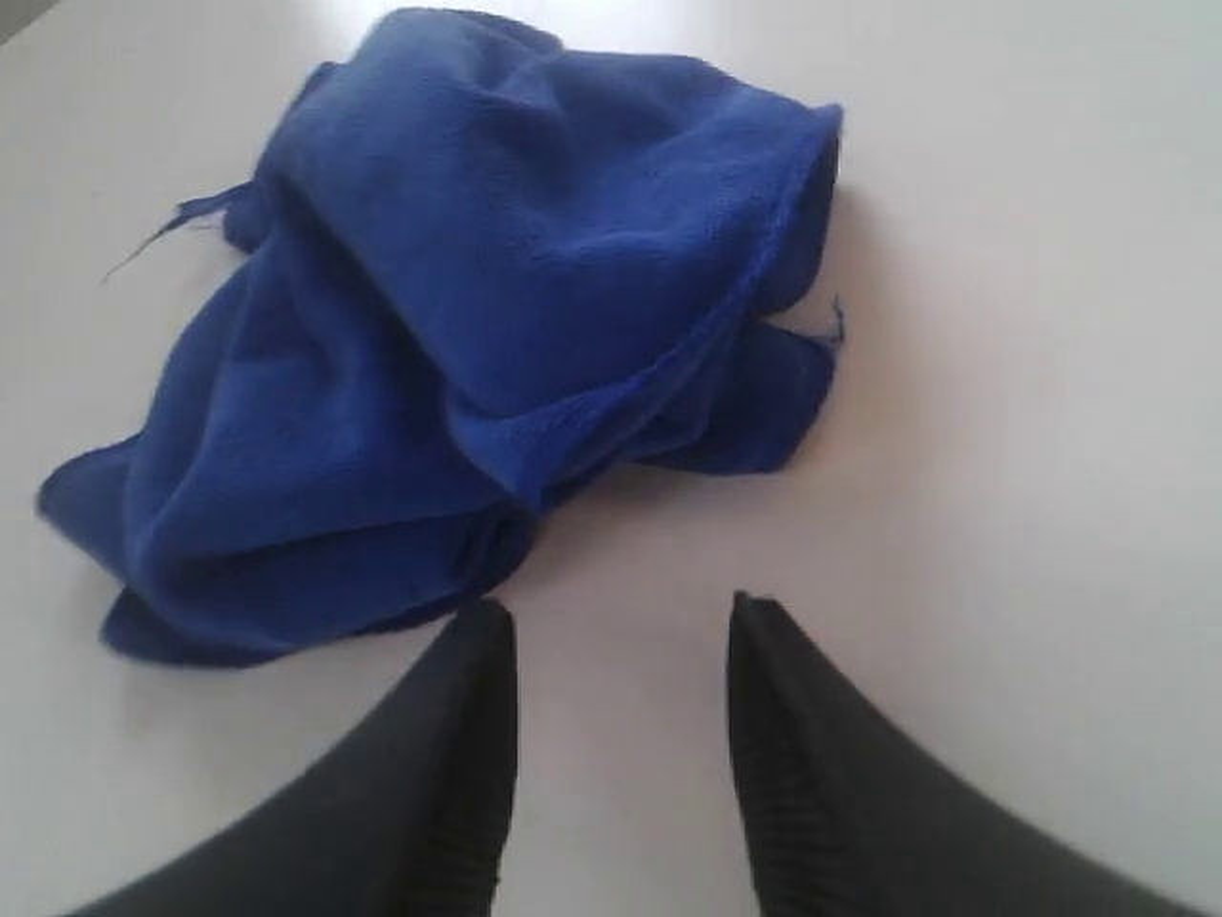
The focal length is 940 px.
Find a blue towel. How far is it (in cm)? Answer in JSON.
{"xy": [524, 247], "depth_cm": 18.7}
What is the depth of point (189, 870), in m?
0.067
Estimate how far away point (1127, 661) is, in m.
0.184
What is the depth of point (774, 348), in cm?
23.1
